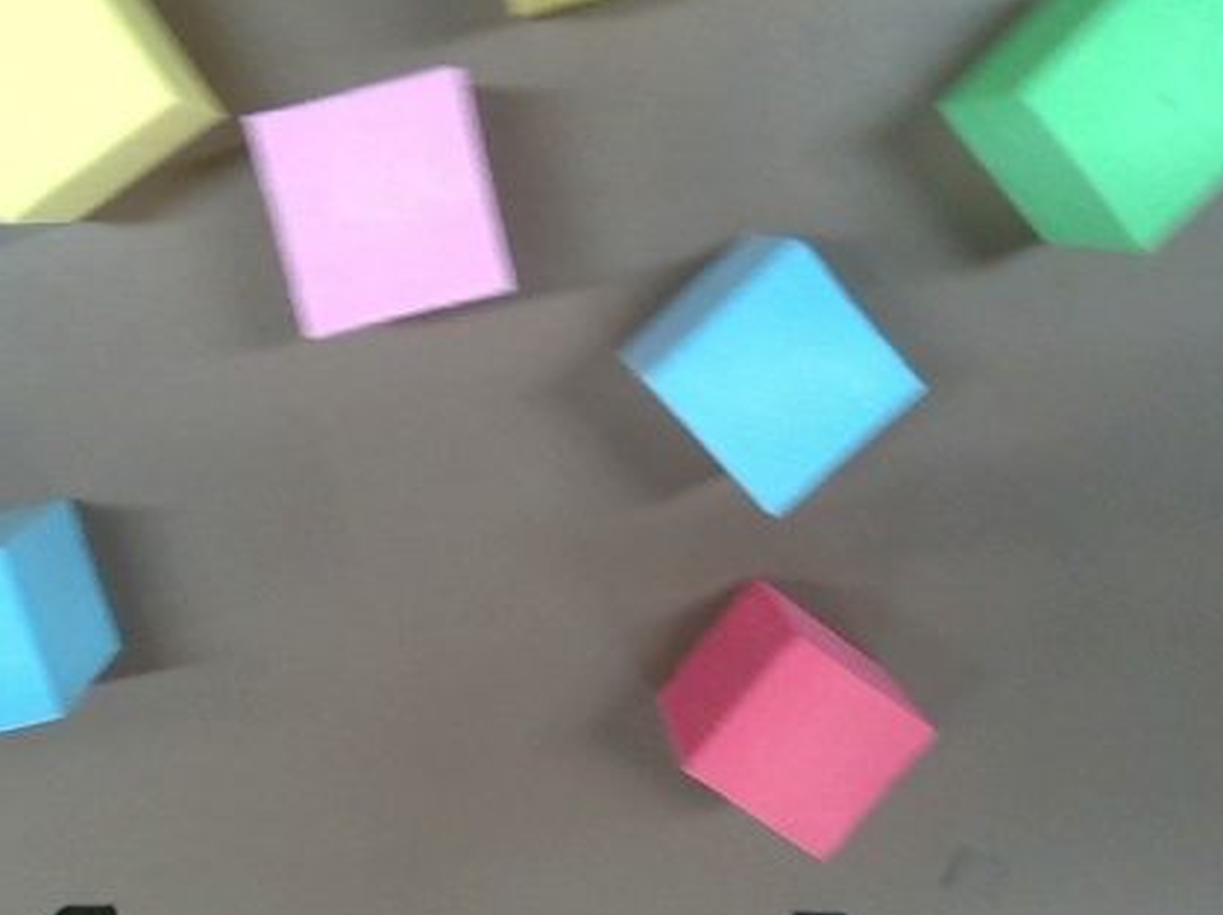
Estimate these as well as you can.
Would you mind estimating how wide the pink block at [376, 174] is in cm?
6.3cm
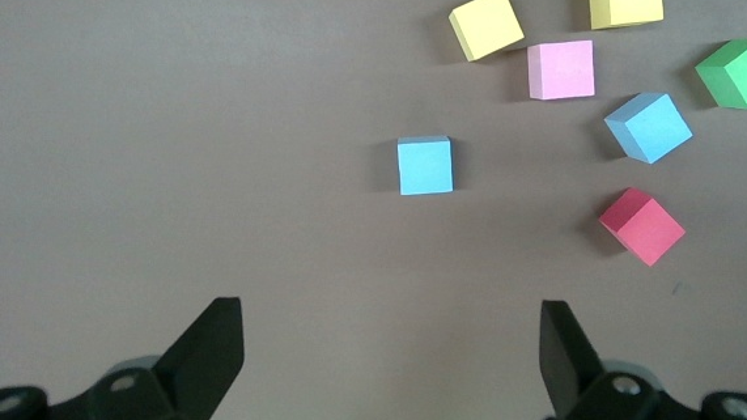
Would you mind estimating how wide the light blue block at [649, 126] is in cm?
7.4cm
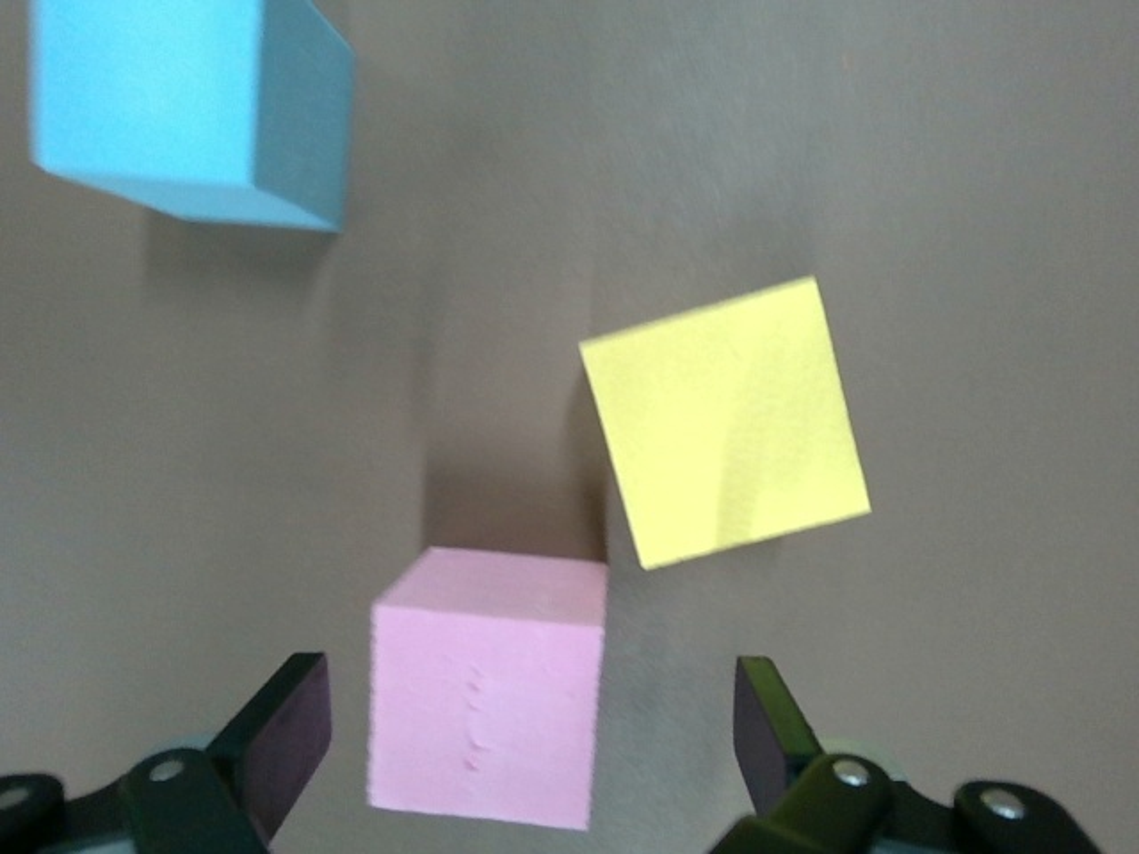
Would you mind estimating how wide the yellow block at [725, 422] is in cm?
6.0cm
